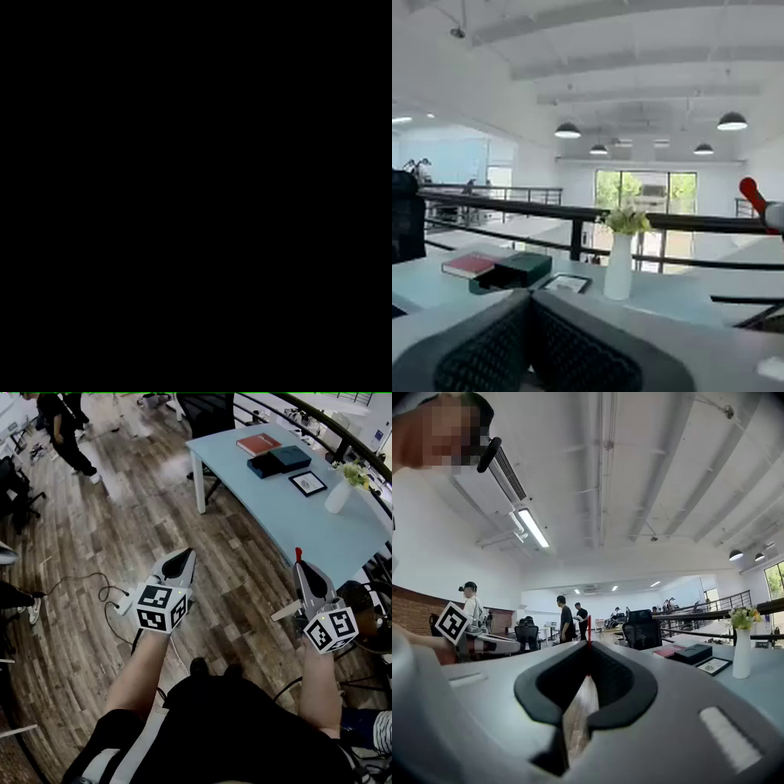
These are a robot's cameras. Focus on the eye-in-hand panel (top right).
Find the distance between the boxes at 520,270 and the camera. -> 0.92 meters
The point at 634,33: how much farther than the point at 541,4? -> 0.79 meters
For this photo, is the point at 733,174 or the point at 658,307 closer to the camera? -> the point at 658,307
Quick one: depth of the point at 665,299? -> 0.95 meters
